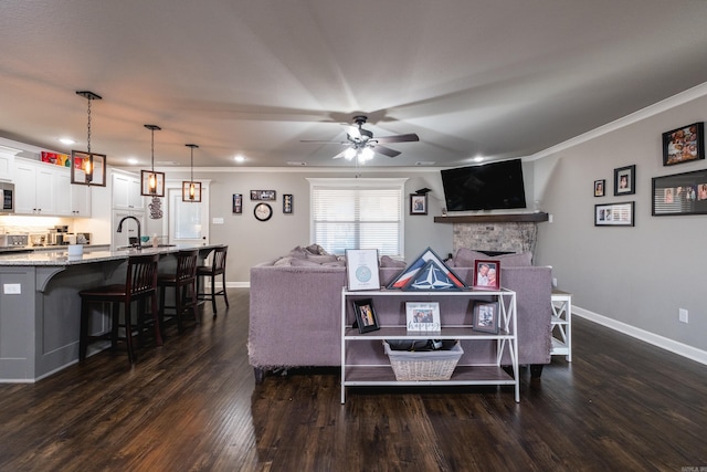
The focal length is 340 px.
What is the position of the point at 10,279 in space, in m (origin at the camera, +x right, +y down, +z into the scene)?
(-2.66, 0.33, 2.60)

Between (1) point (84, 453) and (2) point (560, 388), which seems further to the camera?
(2) point (560, 388)

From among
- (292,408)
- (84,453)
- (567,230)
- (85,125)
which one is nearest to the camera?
(84,453)

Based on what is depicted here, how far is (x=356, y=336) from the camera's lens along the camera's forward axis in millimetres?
2318

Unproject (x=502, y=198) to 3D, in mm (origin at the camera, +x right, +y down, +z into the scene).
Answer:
(2607, -659, 5891)

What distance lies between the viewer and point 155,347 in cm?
337

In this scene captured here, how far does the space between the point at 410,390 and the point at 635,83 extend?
3.24 meters

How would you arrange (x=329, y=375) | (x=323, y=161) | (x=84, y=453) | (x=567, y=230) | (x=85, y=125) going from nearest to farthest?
(x=84, y=453) < (x=329, y=375) < (x=85, y=125) < (x=567, y=230) < (x=323, y=161)

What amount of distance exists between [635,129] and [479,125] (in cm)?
165

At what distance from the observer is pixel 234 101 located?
329cm

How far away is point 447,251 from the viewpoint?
268 inches

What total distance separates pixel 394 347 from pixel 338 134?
116 inches

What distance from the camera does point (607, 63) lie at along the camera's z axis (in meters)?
2.58

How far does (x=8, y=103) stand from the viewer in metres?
3.38

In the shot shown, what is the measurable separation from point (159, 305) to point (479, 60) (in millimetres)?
4373

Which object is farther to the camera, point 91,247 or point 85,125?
point 91,247

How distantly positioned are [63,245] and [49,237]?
0.30 metres

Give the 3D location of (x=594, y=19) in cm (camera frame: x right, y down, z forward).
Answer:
(146, -131, 203)

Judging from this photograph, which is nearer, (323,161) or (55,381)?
(55,381)

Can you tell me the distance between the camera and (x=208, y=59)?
8.19 feet

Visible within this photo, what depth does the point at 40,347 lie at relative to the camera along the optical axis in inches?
104

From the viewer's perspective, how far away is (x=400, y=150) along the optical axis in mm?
5262

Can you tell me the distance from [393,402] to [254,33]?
264cm
